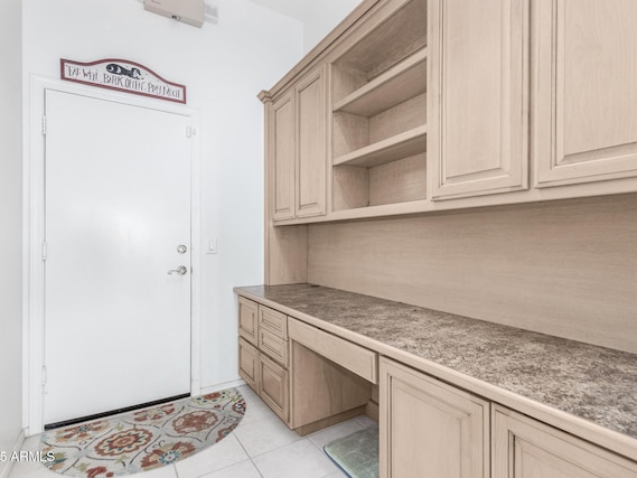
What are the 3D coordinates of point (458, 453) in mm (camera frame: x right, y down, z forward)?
(428, 656, 1019)

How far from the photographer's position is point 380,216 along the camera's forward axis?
1.92 metres

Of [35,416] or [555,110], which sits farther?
[35,416]

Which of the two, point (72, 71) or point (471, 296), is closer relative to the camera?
point (471, 296)

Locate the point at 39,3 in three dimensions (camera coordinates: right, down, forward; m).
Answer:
(-1.76, -1.49, 2.24)

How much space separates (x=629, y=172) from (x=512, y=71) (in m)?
0.51

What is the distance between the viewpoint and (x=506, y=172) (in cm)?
118

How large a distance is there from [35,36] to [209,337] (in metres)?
2.33

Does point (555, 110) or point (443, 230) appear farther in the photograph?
point (443, 230)

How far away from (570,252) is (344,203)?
1.27 m

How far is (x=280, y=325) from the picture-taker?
6.93ft

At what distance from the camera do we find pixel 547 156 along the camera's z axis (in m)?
1.06

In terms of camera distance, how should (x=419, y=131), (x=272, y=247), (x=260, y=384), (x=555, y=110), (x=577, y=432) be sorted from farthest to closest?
(x=272, y=247), (x=260, y=384), (x=419, y=131), (x=555, y=110), (x=577, y=432)

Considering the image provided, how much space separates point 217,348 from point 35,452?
1.17 meters

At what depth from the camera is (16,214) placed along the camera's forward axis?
2.08 metres

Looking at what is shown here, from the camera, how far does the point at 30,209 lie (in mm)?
2221

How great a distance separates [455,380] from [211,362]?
2.27 metres

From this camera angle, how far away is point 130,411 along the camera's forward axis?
2.49 m

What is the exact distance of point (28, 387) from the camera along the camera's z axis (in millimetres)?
2242

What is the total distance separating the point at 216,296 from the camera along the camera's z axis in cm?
280

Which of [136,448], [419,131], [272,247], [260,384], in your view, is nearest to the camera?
[419,131]

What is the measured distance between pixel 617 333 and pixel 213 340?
256cm

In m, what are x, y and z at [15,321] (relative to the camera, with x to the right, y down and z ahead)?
(-1.76, 0.48, 2.06)
